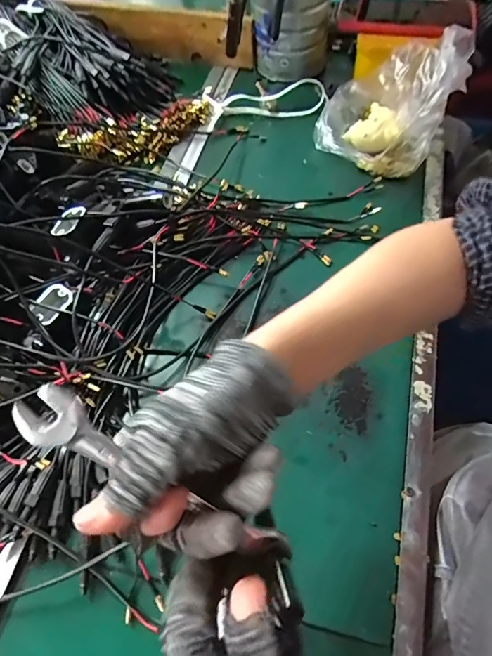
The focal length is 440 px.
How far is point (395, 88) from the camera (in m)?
0.45
